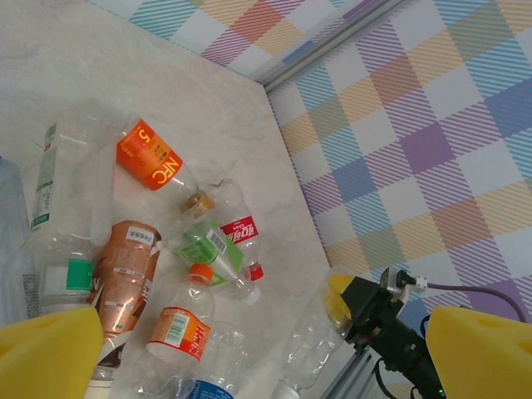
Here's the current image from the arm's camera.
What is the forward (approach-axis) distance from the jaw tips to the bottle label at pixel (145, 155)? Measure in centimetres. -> For the fingertips to be even with the bottle label at pixel (145, 155), the arm must advance 30.7 cm.
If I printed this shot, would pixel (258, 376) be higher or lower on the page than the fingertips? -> In the shot, pixel (258, 376) appears lower than the fingertips.
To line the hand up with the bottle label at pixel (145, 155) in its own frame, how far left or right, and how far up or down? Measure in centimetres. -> Aligning the claw with the bottle label at pixel (145, 155) in the gripper's frame takes 13.9 cm left and 5.1 cm down.
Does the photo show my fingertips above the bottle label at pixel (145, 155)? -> No.
